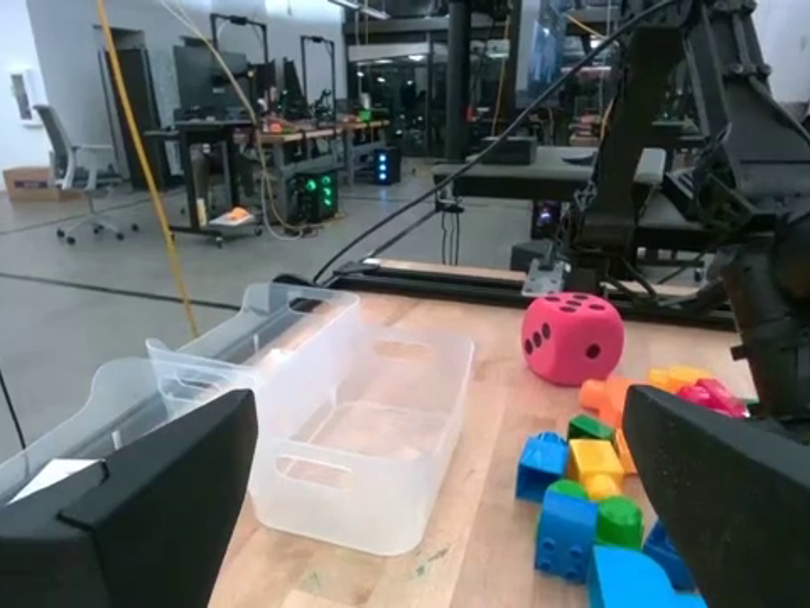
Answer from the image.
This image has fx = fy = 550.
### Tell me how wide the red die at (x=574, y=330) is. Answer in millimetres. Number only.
103

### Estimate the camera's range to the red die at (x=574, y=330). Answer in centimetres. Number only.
54.3

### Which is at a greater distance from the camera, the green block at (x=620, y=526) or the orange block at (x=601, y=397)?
orange block

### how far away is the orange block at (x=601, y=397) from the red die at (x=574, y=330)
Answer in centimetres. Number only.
7.9

